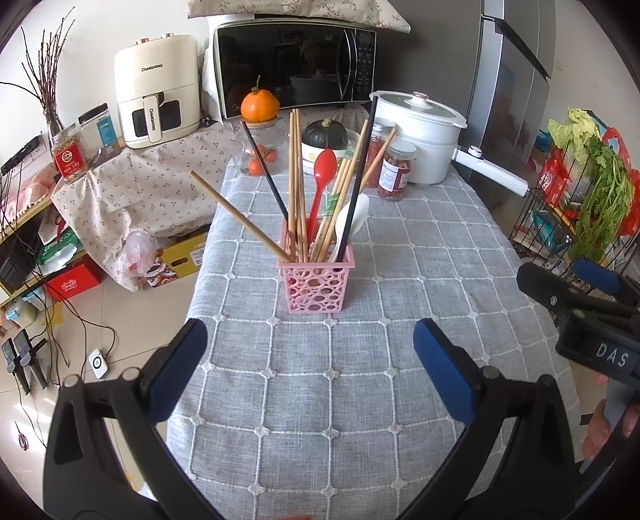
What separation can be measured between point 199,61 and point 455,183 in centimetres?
75.7

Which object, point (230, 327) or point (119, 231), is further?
point (119, 231)

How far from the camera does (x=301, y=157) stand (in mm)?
265

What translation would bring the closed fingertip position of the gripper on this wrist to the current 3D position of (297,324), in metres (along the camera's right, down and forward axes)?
(-0.014, 0.057, 0.169)

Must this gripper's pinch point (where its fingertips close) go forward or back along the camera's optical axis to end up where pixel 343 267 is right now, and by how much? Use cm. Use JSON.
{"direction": "forward", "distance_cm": 10.9}

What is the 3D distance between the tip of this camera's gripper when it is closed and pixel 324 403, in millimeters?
162

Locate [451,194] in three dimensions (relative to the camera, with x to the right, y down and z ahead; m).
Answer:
(0.340, -0.137, 0.506)

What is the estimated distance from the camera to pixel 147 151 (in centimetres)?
49.3

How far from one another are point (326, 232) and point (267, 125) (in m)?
0.324

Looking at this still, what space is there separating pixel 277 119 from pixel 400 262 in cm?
40.9

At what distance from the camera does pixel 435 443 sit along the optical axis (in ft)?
0.595

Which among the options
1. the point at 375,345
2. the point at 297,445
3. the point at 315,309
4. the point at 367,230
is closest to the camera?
the point at 297,445

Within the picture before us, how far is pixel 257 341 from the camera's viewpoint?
0.922 feet

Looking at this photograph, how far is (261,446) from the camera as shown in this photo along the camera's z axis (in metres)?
0.189

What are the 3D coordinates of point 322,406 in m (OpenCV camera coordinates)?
(0.014, 0.165, 0.225)

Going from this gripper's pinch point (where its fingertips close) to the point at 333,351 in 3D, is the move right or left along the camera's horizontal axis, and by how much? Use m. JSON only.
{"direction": "right", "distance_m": 0.029}

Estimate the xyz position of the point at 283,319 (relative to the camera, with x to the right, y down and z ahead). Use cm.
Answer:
(-3.3, 8.7, 30.3)

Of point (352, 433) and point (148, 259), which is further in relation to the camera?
point (148, 259)

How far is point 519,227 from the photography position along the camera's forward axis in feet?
1.618

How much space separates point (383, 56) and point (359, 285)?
0.868 meters

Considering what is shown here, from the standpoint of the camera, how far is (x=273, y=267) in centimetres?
36.1

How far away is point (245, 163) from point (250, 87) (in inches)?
7.74

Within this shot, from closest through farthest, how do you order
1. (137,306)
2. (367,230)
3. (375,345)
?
1. (375,345)
2. (367,230)
3. (137,306)

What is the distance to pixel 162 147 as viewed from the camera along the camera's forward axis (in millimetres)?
507

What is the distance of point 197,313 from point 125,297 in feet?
1.939

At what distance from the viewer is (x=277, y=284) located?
341mm

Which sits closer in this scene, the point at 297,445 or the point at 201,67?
the point at 297,445
